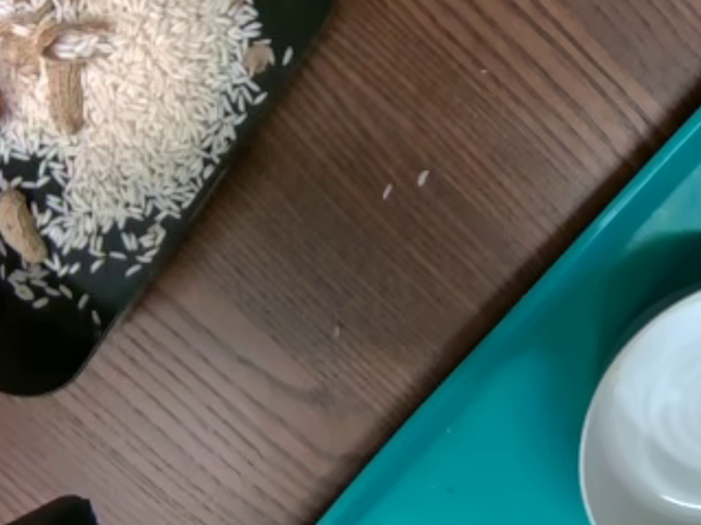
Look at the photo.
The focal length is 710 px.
the spot at pixel 353,176 depth estimate:
26.1 cm
the spot at pixel 152,160 observed depth:
26.6 cm
line length the spot at pixel 353,176 to the spot at pixel 158,5:
8.6 cm
the spot at pixel 237,7 z-depth:
25.0 cm
